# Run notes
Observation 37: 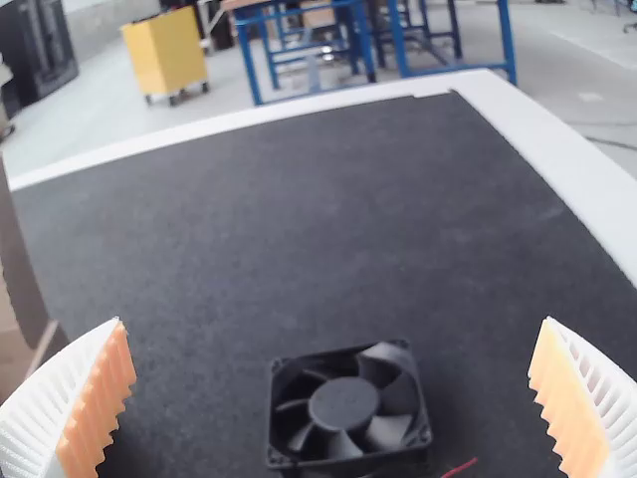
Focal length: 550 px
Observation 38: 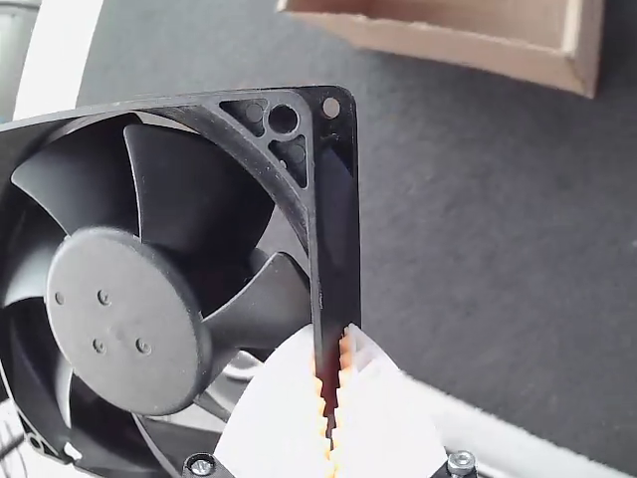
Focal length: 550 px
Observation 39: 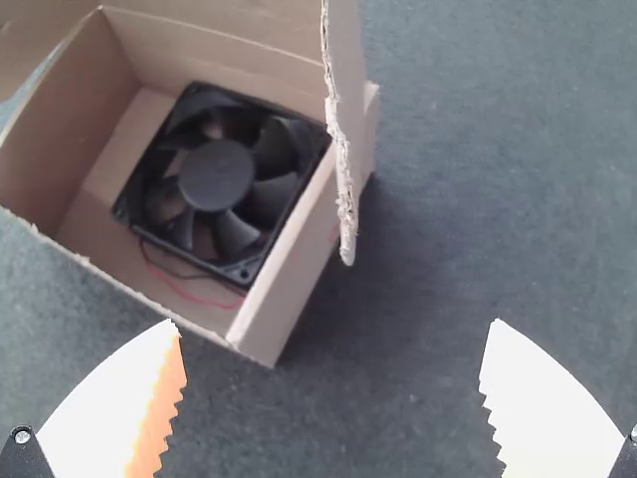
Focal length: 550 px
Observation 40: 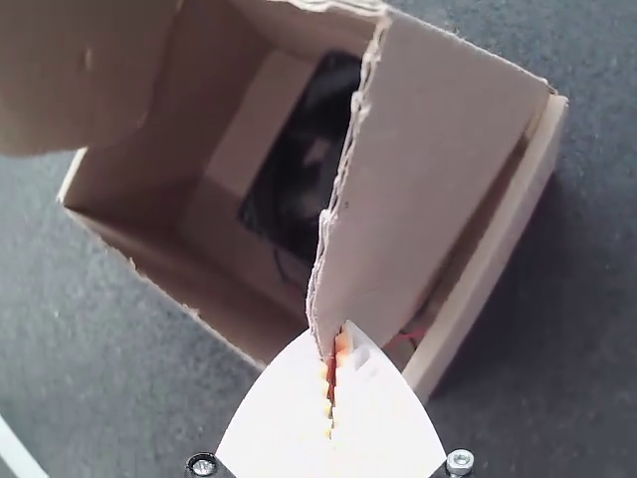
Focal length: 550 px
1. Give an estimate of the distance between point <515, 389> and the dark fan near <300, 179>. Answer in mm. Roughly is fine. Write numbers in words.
one hundred forty millimetres
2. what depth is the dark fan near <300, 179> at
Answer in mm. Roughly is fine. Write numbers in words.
two hundred fifty-six millimetres
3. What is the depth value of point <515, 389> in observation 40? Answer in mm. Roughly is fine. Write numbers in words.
two hundred twenty-nine millimetres
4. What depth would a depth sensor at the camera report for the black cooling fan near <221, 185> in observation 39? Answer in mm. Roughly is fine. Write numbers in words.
two hundred seventy-nine millimetres
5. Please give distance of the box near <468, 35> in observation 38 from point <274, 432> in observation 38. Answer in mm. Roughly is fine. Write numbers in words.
two hundred seventeen millimetres
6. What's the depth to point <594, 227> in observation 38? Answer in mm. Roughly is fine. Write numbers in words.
two hundred eighty-six millimetres
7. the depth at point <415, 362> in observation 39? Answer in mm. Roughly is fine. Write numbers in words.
two hundred seventy-nine millimetres
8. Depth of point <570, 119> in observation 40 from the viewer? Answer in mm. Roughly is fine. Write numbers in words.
two hundred thirty-six millimetres
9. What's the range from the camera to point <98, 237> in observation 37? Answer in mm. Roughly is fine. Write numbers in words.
six hundred seventy-one millimetres
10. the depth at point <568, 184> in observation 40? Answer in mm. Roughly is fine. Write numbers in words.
two hundred thirty-three millimetres
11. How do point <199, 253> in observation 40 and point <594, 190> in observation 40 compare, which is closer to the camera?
point <594, 190> in observation 40
